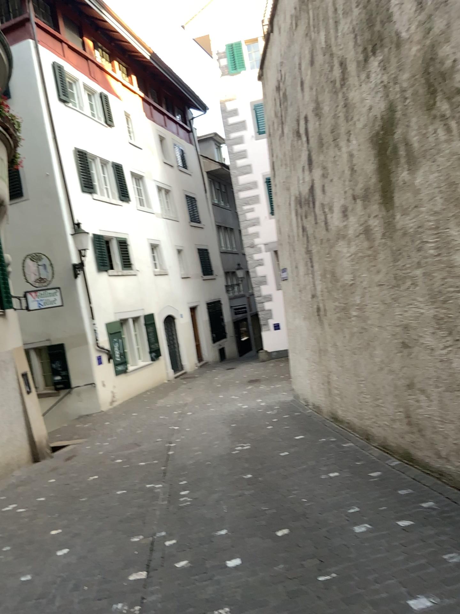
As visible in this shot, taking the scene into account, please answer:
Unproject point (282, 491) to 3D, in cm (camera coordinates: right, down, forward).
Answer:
(47, 169, 450)

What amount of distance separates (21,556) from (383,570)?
9.33ft

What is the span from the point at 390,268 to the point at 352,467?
1911mm

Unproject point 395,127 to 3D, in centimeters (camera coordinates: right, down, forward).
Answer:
(123, -128, 377)

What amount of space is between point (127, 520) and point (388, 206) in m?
3.52

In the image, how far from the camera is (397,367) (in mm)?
4301

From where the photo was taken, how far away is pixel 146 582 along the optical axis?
10.6 ft

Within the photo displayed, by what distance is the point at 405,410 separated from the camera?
4.26 meters

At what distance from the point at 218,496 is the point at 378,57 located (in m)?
3.99

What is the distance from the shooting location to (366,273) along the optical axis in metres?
4.86

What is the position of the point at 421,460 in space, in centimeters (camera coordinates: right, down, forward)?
(153, 127, 404)

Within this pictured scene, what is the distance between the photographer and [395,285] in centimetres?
417

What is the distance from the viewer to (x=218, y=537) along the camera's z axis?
3736mm

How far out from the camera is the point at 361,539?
10.4 feet

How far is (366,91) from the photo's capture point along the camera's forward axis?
4.34 metres

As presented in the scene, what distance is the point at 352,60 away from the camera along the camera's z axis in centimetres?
464
